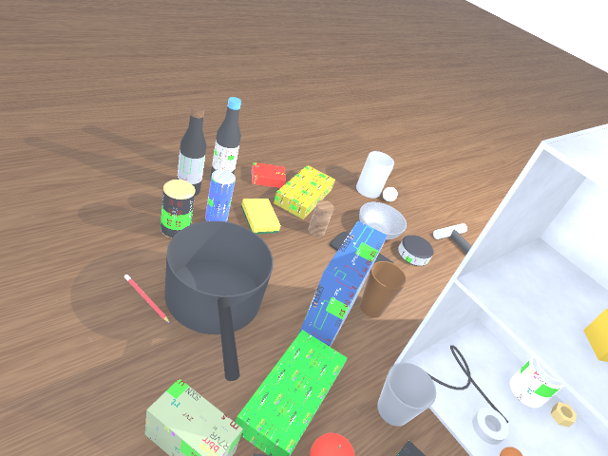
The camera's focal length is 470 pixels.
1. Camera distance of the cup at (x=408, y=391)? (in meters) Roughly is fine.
It's roughly 0.87 m from the lens.
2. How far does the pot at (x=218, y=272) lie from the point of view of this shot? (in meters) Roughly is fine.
Roughly 1.01 m.
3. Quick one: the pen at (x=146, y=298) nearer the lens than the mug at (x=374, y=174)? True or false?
true
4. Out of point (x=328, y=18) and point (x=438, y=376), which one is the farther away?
The farther one is point (x=328, y=18).
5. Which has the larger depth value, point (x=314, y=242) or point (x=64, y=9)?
point (x=64, y=9)
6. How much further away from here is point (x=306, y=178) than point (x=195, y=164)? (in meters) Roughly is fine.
by 0.18 m
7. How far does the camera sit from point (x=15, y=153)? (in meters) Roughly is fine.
1.14 m from the camera.
